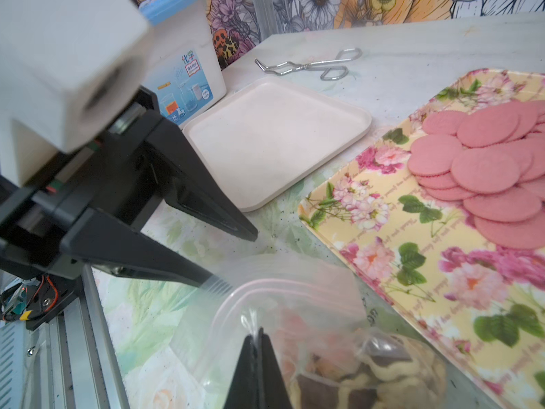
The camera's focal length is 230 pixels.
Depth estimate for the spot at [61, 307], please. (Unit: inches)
10.3 in

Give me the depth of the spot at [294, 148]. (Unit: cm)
33.6 cm

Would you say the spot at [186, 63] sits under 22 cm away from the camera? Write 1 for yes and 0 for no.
0

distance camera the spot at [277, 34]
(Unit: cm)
72.4 cm

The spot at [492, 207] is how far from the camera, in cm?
19.6 cm

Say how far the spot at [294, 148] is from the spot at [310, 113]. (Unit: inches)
3.3 in

